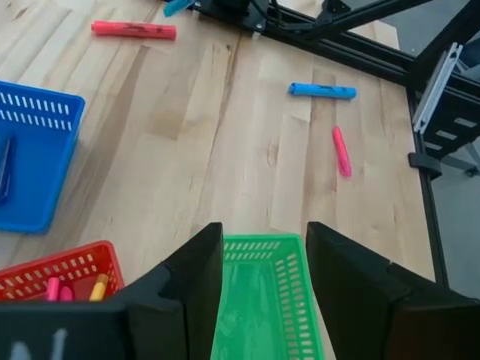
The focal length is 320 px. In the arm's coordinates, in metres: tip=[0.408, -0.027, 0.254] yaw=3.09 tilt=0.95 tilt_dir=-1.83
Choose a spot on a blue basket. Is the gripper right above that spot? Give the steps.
Blue basket: pixel (2, 108)
Spot straight below the gripper: (178, 338)
Error right in the image ≈ -0.219 m
Error up in the image ≈ 0.217 m
Image right, in the arm's axes = (cos(yaw), sin(yaw)) = (cos(3.09), sin(3.09)) = (-0.999, 0.052)
Image up, in the arm's axes = (-sin(yaw), cos(yaw)) = (-0.052, -0.999)
Move = error right × image right + error up × image up = -0.219 × (-0.999, 0.052) + 0.217 × (-0.052, -0.999) = (0.207, -0.228) m
New position = tip + move = (0.408, -0.027) + (0.207, -0.228) = (0.615, -0.255) m
Distance to move = √(0.207² + (-0.228)²) = 0.308 m
Lined up (within 0.02 m)? 0.308 ≥ 0.02, so no
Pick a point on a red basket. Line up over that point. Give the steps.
Red basket: pixel (16, 284)
Spot straight below the gripper: (178, 338)
Error right in the image ≈ -0.145 m
Error up in the image ≈ 0.032 m
Image right, in the arm's axes = (cos(yaw), sin(yaw)) = (cos(3.09), sin(3.09)) = (-0.999, 0.052)
Image up, in the arm's axes = (-sin(yaw), cos(yaw)) = (-0.052, -0.999)
Move = error right × image right + error up × image up = -0.145 × (-0.999, 0.052) + 0.032 × (-0.052, -0.999) = (0.143, -0.040) m
New position = tip + move = (0.408, -0.027) + (0.143, -0.040) = (0.551, -0.067) m
Distance to move = √(0.143² + (-0.040)²) = 0.148 m
Lined up before the move (within 0.02 m)? 0.148 ≥ 0.02, so no
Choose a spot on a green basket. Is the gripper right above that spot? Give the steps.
Green basket: pixel (267, 329)
Spot straight below the gripper: (178, 338)
Error right in the image ≈ 0.093 m
Error up in the image ≈ 0.011 m
Image right, in the arm's axes = (cos(yaw), sin(yaw)) = (cos(3.09), sin(3.09)) = (-0.999, 0.052)
Image up, in the arm's axes = (-sin(yaw), cos(yaw)) = (-0.052, -0.999)
Move = error right × image right + error up × image up = 0.093 × (-0.999, 0.052) + 0.011 × (-0.052, -0.999) = (-0.093, -0.006) m
New position = tip + move = (0.408, -0.027) + (-0.093, -0.006) = (0.315, -0.033) m
Distance to move = √((-0.093)² + (-0.006)²) = 0.093 m
Lined up (within 0.02 m)? 0.093 ≥ 0.02, so no
